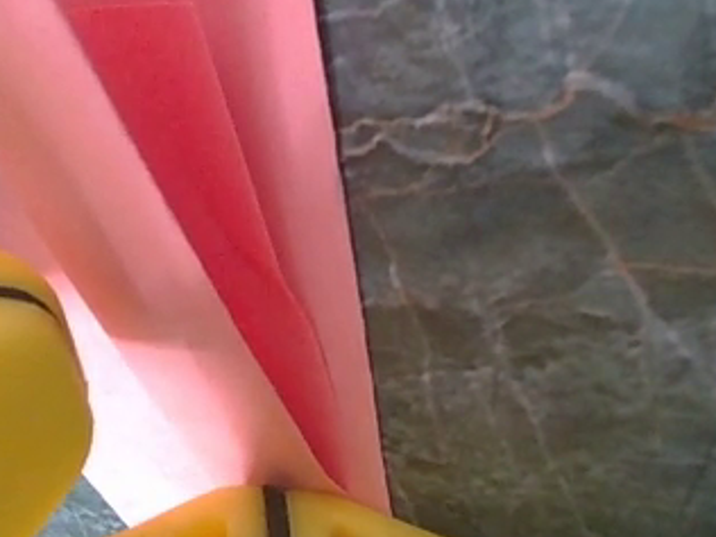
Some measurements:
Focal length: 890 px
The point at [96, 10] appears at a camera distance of 0.08m.
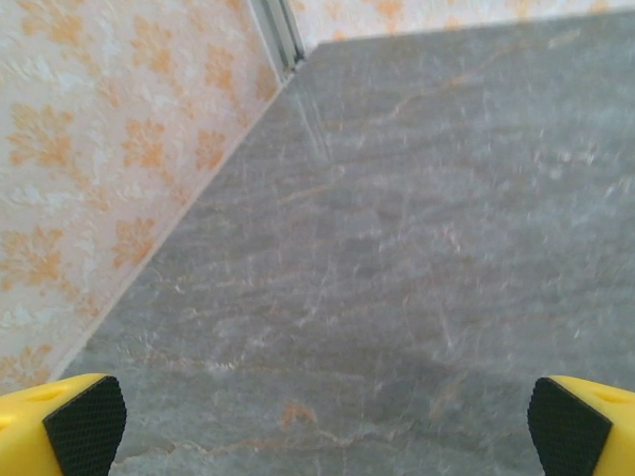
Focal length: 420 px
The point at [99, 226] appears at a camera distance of 0.37m.
